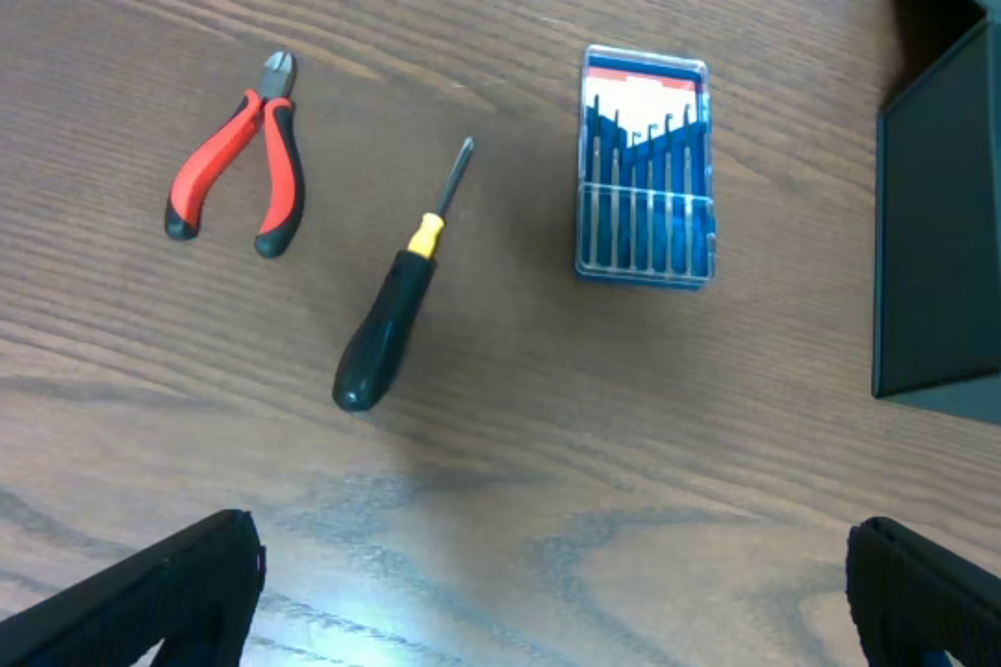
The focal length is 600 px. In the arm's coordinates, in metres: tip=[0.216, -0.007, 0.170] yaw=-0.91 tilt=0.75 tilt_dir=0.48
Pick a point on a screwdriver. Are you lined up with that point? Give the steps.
Screwdriver: pixel (373, 354)
Where the gripper would land if lowered straight down: (483, 522)
Error right in the picture ≈ -0.052 m
Error up in the picture ≈ 0.071 m
Picture right, in the arm's axes = (cos(yaw), sin(yaw)) = (cos(-0.91), sin(-0.91)) = (0.614, -0.790)
Picture up, in the arm's axes = (-sin(yaw), cos(yaw)) = (0.790, 0.614)
Move = error right × picture right + error up × picture up = -0.052 × (0.614, -0.790) + 0.071 × (0.790, 0.614) = (0.024, 0.085) m
New position = tip + move = (0.216, -0.007) + (0.024, 0.085) = (0.240, 0.078) m
Length of the move = √(0.024² + 0.085²) = 0.088 m
Lined up (within 0.02 m)? 0.088 ≥ 0.02, so no
